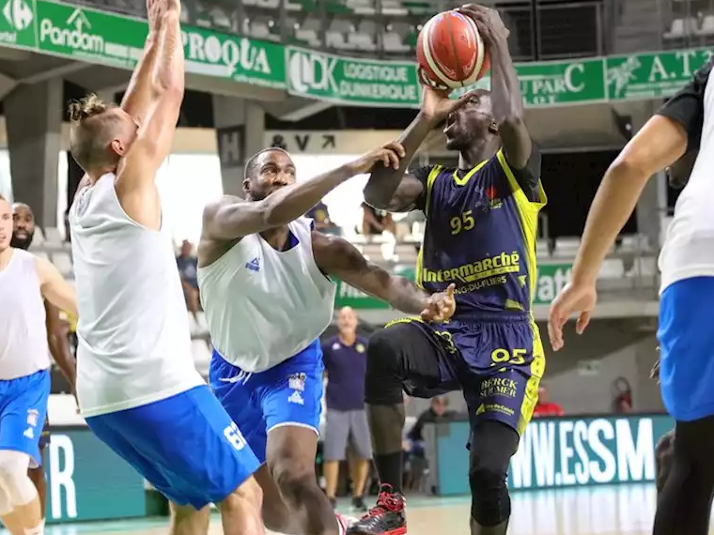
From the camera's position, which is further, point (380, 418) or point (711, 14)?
point (711, 14)

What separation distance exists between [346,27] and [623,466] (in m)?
9.64

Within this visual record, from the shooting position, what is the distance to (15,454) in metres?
9.21

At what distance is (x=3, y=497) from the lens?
9464 mm

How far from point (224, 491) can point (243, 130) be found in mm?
23201

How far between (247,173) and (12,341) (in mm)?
3387

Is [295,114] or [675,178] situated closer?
[675,178]

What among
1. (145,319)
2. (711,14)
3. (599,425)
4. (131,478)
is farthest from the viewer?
(711,14)

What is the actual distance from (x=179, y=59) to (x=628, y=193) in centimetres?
226

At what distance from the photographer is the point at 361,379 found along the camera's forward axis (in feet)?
56.5

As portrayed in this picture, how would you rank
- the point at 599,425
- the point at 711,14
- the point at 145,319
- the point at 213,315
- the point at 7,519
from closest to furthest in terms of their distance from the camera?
the point at 145,319 < the point at 213,315 < the point at 7,519 < the point at 599,425 < the point at 711,14

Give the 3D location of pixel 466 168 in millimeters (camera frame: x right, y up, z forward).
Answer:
(473, 428, 6857)

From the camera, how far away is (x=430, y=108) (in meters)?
6.43

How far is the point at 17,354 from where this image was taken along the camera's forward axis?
9.52 m

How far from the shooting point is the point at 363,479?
17.1m

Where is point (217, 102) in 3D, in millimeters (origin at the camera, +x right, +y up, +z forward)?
(-2551, 3013, 28990)

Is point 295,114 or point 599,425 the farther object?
point 295,114

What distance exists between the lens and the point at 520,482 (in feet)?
65.7

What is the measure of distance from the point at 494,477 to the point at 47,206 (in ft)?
67.3

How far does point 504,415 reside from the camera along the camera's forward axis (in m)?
6.38

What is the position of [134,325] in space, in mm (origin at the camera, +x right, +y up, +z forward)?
(-786, -204, 5596)

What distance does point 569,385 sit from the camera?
32768mm

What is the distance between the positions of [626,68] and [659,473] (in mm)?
22244
